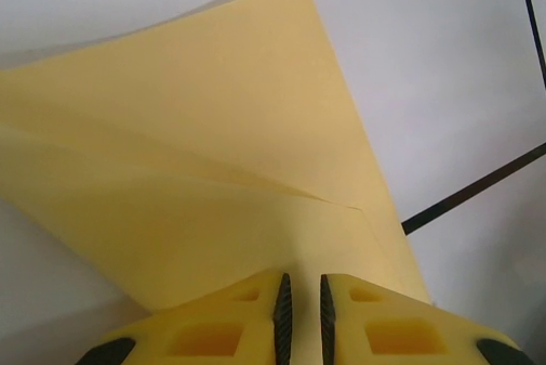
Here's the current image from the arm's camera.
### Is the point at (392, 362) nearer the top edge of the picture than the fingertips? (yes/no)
no

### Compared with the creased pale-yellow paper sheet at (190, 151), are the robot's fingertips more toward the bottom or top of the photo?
bottom

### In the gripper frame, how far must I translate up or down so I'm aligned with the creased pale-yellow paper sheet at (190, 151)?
up by 3.1 cm

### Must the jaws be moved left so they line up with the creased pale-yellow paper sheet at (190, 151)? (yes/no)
yes

